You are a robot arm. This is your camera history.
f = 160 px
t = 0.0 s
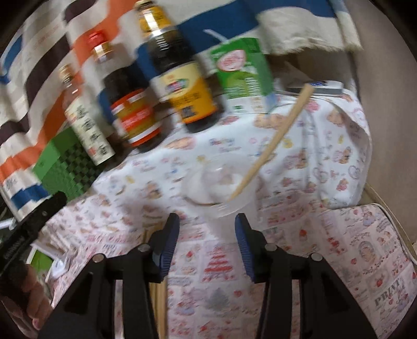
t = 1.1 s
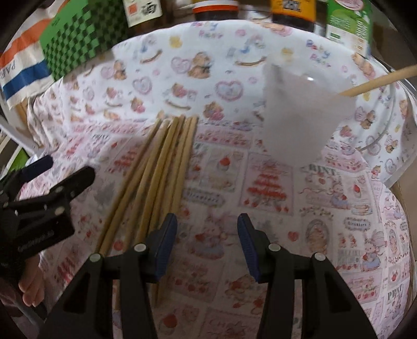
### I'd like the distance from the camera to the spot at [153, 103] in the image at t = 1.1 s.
Roughly 0.225 meters.

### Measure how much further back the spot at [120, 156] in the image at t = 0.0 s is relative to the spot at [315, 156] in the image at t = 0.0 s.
Roughly 0.069 meters.

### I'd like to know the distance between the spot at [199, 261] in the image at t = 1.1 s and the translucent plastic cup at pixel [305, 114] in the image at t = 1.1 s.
Roughly 0.142 meters.

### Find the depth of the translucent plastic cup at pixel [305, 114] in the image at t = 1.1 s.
Roughly 0.101 meters.

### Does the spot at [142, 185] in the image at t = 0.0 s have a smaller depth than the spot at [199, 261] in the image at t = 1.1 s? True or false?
False.

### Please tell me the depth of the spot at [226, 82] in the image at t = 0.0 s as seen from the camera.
Roughly 0.199 meters.

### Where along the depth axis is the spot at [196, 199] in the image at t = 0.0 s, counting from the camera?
Roughly 0.200 meters.

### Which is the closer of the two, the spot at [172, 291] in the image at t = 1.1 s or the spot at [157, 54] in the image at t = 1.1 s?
The spot at [172, 291] in the image at t = 1.1 s.

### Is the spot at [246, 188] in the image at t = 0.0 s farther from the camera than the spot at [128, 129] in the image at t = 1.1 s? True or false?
False.

